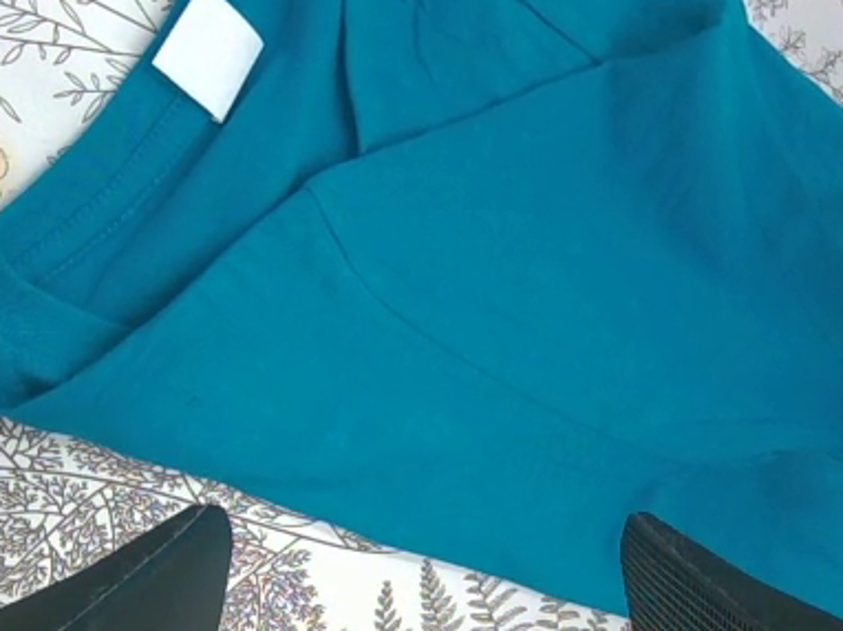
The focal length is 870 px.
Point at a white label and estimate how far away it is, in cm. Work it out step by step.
Location: (210, 51)
Endpoints: (187, 90), (237, 13)
Span in pixels = √((237 − 187)² + (90 − 13)²) = 92 px
Real span ≈ 2.5 cm
Depth = focal length × real span / span in pixels = 870 × 2.5 / 92 = 23.6 cm
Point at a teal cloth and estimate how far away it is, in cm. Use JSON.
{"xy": [524, 263], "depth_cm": 29.0}
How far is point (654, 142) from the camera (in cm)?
30.7
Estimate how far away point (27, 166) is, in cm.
21.5
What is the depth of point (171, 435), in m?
0.23
